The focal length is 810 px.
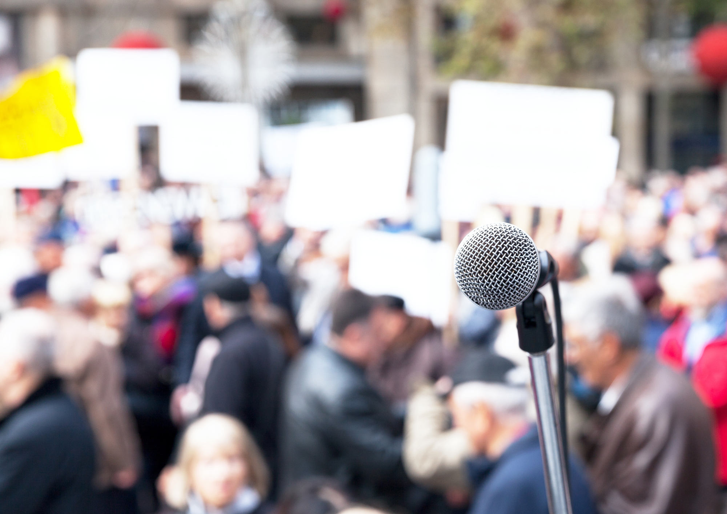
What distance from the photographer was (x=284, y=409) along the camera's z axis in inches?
134

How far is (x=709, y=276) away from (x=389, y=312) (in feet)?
5.48

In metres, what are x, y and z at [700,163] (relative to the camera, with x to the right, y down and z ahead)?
(11.01, -3.06, 26.53)

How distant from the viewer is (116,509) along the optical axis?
401cm

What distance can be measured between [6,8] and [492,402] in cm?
2189

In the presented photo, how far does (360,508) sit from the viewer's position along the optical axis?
2150 mm

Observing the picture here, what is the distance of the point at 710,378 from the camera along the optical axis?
11.8 feet

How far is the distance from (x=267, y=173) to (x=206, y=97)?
6.19m

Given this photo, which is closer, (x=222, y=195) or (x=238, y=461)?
(x=238, y=461)

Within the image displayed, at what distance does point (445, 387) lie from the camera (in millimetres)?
3643

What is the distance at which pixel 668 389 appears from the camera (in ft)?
9.07

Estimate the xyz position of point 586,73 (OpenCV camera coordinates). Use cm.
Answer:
(565, -465, 2062)

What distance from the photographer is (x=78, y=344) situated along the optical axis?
12.5ft

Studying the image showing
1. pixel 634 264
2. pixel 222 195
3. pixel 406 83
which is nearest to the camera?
pixel 634 264

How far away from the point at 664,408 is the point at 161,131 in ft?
22.1

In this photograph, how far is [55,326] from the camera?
320 cm

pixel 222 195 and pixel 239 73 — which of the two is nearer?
pixel 222 195

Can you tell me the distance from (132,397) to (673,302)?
10.3 ft

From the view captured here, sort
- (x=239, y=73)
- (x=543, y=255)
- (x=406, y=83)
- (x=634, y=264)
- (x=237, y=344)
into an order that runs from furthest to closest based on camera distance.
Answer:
1. (x=406, y=83)
2. (x=239, y=73)
3. (x=634, y=264)
4. (x=237, y=344)
5. (x=543, y=255)

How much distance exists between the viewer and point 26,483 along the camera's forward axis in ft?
8.87

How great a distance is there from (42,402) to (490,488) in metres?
1.57

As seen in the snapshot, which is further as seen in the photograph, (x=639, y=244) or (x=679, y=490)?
(x=639, y=244)

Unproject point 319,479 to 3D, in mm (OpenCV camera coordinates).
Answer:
(-162, 822, 3002)
